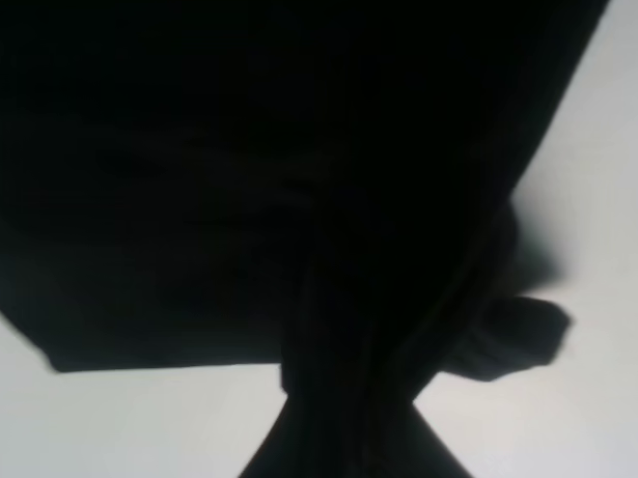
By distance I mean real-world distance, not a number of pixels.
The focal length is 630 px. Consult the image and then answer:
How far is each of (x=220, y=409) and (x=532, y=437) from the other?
0.127m

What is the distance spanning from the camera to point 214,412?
0.905 feet

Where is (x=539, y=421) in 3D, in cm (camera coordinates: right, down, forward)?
(8.3, 6.8, 24.0)

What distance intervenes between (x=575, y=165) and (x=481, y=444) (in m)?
0.123

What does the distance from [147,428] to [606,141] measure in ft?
0.745

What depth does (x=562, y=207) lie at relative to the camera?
0.194 metres

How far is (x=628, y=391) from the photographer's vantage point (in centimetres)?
22.3

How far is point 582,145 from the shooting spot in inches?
7.19

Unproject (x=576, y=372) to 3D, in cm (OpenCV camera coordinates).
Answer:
(9.0, 4.7, 22.4)

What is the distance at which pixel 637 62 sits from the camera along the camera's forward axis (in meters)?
0.168

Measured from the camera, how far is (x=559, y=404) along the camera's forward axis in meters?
0.233

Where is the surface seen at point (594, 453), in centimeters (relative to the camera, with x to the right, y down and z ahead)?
(10.3, 8.0, 24.0)

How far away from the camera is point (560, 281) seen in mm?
207

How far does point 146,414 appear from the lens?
0.944 feet

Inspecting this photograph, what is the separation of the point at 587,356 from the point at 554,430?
38 mm

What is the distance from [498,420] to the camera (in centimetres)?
24.5

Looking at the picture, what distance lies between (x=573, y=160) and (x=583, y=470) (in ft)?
0.424
